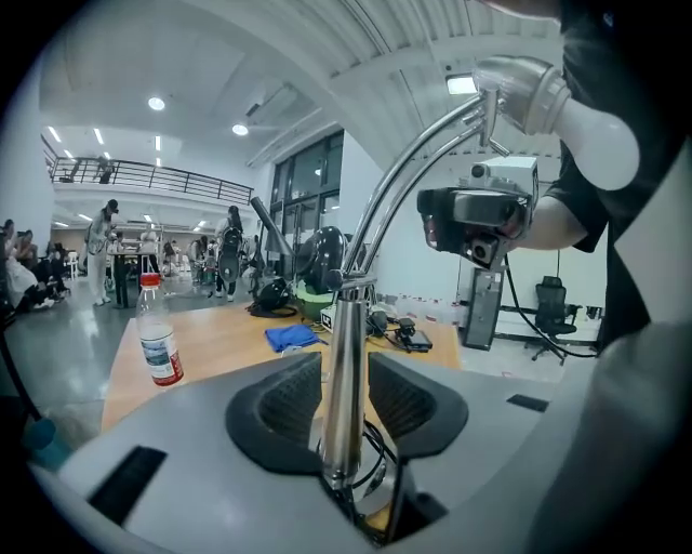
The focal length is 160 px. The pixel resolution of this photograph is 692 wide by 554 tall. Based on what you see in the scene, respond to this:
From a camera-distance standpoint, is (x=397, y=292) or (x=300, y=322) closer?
(x=300, y=322)

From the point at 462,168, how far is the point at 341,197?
7.777 feet

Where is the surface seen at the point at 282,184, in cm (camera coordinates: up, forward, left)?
(297.8, 475.1, 206.1)

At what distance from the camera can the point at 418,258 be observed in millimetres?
2625

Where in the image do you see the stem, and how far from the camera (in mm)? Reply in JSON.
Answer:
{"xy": [349, 319], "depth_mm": 107}

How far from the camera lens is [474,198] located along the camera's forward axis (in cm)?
9.9

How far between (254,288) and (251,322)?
0.562 ft

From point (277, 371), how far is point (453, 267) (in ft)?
9.480

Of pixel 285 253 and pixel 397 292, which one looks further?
pixel 397 292

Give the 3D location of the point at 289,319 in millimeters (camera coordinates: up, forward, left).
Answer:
(-186, 651, 237)

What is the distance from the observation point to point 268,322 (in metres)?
0.597

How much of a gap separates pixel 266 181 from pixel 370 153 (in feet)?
14.325

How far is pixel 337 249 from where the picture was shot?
0.650 meters

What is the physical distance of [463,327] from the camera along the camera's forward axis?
2.220m

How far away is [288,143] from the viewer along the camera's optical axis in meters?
4.013

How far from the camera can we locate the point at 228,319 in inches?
22.65

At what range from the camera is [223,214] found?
14.752ft

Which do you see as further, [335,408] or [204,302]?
[204,302]
